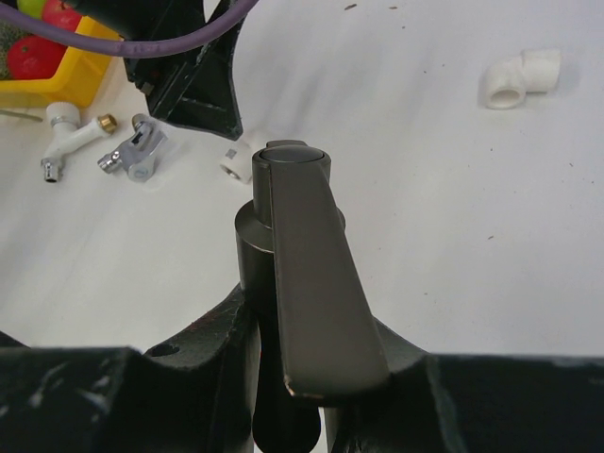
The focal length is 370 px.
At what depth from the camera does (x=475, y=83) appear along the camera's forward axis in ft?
1.208

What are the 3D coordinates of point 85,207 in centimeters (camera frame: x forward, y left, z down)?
(45.2, 26.7, -2.8)

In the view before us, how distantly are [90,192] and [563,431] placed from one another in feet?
1.698

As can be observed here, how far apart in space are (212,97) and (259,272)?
0.230m

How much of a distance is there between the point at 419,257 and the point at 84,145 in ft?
1.470

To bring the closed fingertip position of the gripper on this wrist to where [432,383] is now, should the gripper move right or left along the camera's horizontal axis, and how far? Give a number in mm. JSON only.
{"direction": "right", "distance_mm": 16}

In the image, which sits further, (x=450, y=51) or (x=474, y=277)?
(x=450, y=51)

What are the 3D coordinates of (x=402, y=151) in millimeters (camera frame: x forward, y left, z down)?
(363, -99, -77)

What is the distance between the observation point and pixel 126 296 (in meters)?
0.391

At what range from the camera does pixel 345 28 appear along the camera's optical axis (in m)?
0.439

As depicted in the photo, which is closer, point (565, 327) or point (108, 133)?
point (565, 327)

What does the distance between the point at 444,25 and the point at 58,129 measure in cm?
48.8

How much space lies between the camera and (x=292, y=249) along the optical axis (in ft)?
0.215

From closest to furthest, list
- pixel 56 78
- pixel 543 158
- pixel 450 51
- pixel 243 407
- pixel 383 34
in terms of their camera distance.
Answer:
pixel 243 407, pixel 543 158, pixel 450 51, pixel 383 34, pixel 56 78

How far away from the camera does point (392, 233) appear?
338 millimetres

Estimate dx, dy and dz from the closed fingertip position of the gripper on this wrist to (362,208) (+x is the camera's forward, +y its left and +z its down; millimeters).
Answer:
(205, -62, -41)

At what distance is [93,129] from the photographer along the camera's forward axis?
0.465 metres

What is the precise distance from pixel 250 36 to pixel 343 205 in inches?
10.92

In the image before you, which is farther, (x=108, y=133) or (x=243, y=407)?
(x=108, y=133)

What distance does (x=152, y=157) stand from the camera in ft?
1.383

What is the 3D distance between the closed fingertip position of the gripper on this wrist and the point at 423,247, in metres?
0.209

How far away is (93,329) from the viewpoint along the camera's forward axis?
38.8 cm

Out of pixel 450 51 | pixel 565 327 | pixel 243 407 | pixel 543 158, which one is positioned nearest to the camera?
pixel 243 407

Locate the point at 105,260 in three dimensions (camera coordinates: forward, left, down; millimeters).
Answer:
(415, 222, 34)

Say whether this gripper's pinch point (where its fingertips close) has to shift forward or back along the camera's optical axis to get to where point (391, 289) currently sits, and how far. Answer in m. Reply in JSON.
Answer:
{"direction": "forward", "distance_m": 0.173}

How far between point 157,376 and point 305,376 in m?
0.020

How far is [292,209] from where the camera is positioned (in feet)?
0.242
